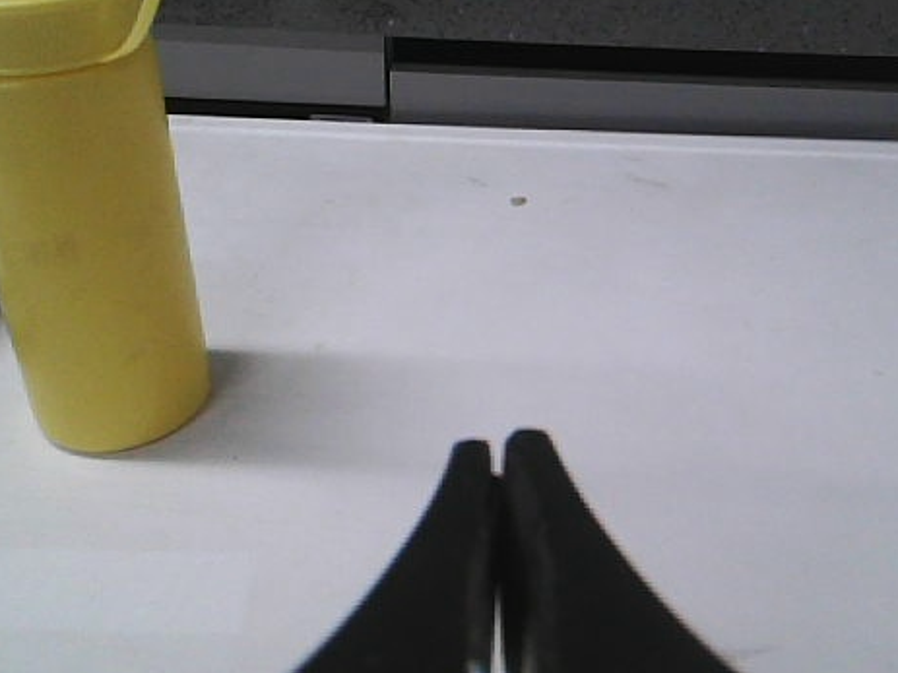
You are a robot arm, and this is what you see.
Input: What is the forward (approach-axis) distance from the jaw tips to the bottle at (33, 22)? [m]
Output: about 0.162 m
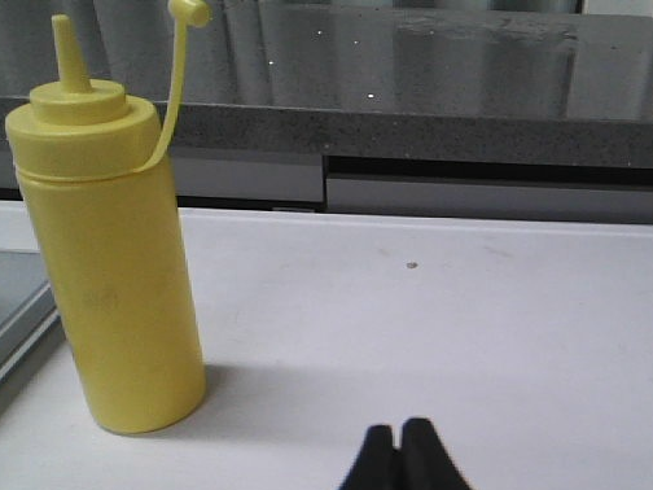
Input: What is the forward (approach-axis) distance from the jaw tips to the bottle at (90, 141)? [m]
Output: about 0.162 m
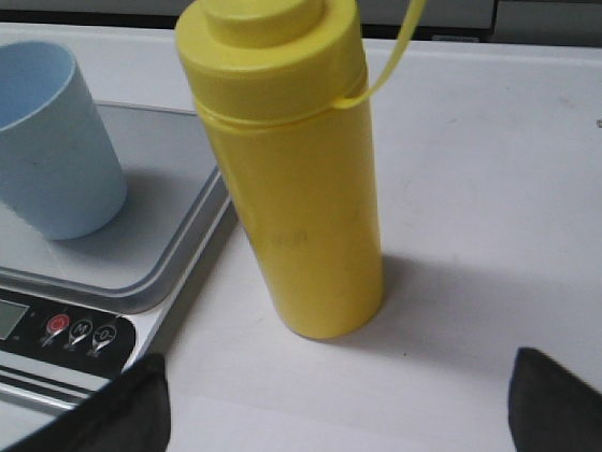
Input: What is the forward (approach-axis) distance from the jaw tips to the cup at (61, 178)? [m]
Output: about 0.150 m
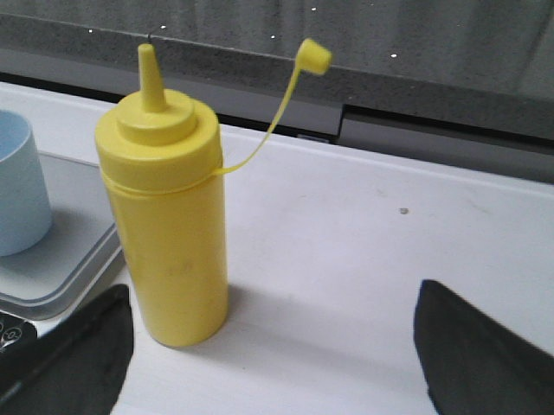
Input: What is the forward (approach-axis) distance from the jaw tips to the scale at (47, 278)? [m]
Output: about 0.157 m
